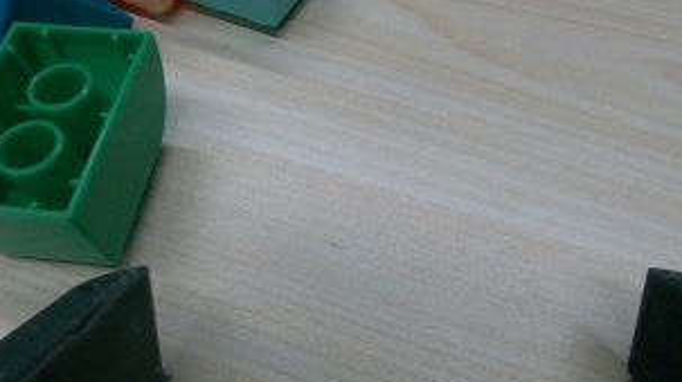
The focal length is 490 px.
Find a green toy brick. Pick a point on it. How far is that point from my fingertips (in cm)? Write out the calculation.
Where the fingertips would meet: pixel (389, 279), depth ~ 11.2 cm
Green toy brick: pixel (30, 180), depth ~ 9.3 cm
Forward = object depth - fingertip depth = 9.3 - 11.2 = -1.9 cm
Right of the fingertips ~ -7.0 cm
Down from the fingertips ~ -2.0 cm
Total distance = sqrt(forward**2 + right**2 + down**2) = sqrt((-1.9)**2 + (-7.0)**2 + (-2.0)**2) = 7.5 cm
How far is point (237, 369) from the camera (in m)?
0.10
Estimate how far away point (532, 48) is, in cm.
13.9
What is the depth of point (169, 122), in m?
0.13
